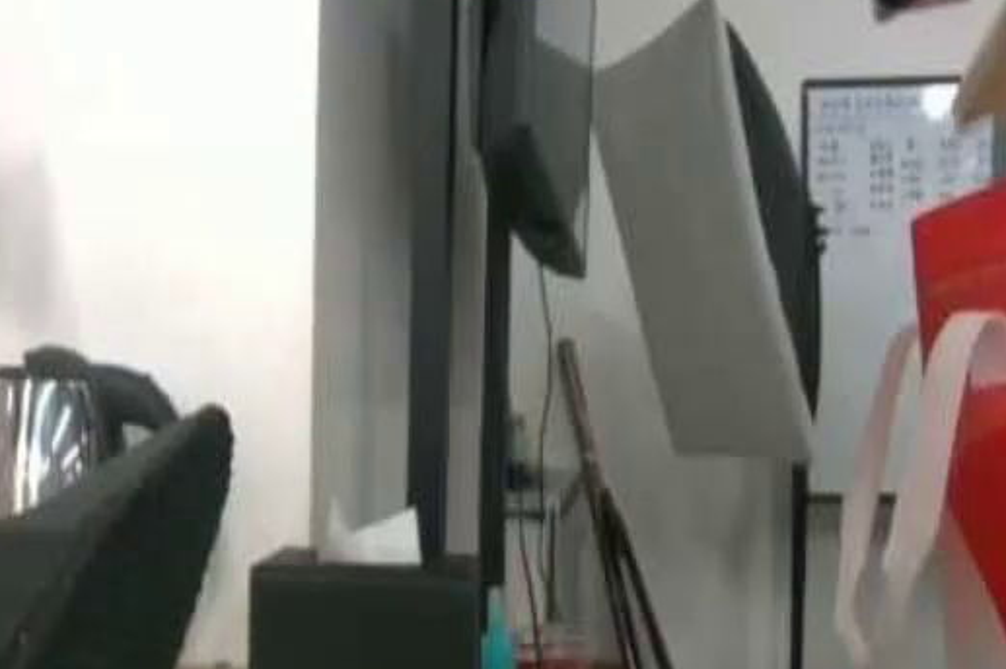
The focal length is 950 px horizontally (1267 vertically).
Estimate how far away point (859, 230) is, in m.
2.77
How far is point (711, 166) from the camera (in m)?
1.84
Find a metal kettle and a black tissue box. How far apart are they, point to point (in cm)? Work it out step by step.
Metal kettle: pixel (53, 415), depth ~ 85.6 cm
Black tissue box: pixel (345, 633), depth ~ 84.7 cm
Offset in the image plane ~ 30.4 cm
Depth offset = 85.6 - 84.7 = 0.9 cm
Total distance = sqrt(offset in the image plane**2 + depth offset**2) = sqrt(30.4**2 + 0.9**2) = 30.4 cm
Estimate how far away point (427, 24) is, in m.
1.06
